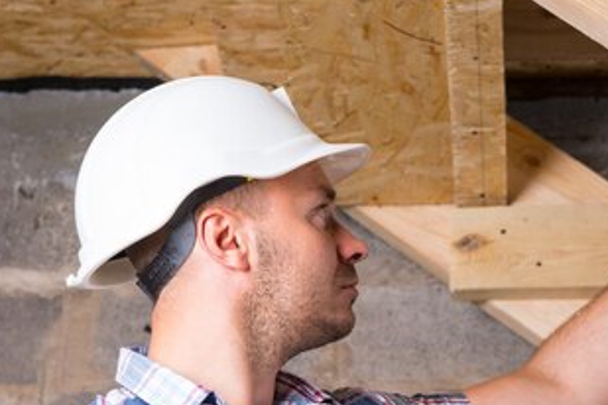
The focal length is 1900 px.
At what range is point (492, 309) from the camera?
379 cm

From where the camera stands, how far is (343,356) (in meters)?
3.82

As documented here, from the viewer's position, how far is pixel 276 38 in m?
3.46

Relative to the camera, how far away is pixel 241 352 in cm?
246

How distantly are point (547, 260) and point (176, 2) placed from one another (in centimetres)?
89

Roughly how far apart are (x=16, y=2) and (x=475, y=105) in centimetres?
100

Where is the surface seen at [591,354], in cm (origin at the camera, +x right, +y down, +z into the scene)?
(41, 22, 268)

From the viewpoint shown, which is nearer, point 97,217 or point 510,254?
point 97,217

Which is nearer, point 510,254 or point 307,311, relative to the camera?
point 307,311

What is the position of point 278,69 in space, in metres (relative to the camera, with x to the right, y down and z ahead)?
(-0.05, -0.25, 3.54)

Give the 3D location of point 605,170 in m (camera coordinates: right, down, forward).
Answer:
(0.63, -0.07, 3.95)

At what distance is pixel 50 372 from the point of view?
12.6ft

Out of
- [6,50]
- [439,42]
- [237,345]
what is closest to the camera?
[237,345]

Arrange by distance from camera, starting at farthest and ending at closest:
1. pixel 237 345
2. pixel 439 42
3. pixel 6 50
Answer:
1. pixel 6 50
2. pixel 439 42
3. pixel 237 345

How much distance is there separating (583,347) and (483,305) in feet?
3.76

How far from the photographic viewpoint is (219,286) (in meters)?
2.48

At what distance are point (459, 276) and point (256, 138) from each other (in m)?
1.26

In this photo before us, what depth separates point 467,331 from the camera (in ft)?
12.6

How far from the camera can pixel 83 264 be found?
2550 millimetres

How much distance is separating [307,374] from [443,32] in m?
0.86

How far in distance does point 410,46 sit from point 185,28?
27.3 inches

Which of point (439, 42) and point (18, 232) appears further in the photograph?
point (18, 232)

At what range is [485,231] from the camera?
12.2ft
